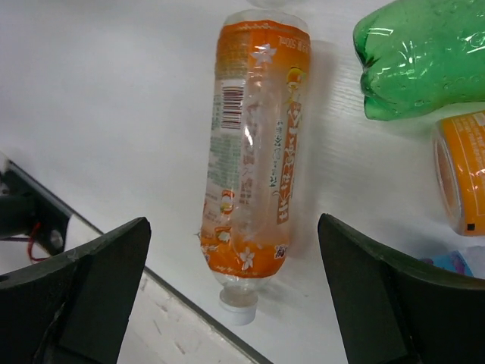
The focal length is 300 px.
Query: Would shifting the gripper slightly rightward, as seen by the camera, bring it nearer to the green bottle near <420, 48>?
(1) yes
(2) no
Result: (1)
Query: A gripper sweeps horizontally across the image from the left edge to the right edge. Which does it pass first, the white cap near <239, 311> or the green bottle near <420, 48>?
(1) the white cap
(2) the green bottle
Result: (1)
